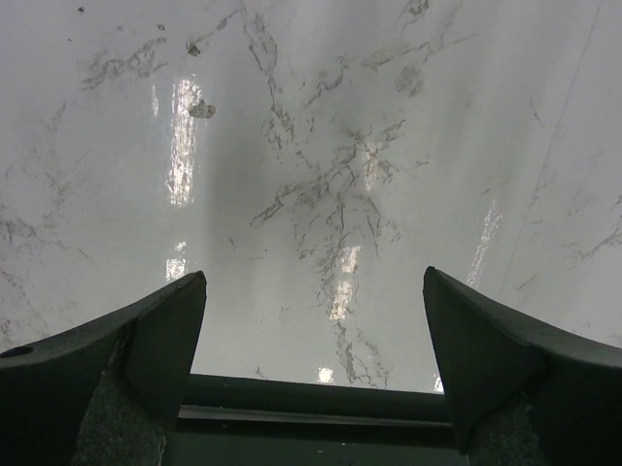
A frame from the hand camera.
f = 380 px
What's the distance to the spot at (403, 393) from the camera position in centimetres? -> 22.9
What's the distance to the spot at (138, 165) from the camera position in centimetres? -> 17.1
What's the distance to the spot at (553, 233) from the camera position in centimetres? -> 20.3
What's the distance to the spot at (52, 446) from the camera position in centimetres? -> 6.7
What's the distance to the spot at (420, 436) from the camera position in centimetres? -> 24.3
What's the distance to the spot at (485, 224) from the camera position in centimetres? -> 19.7
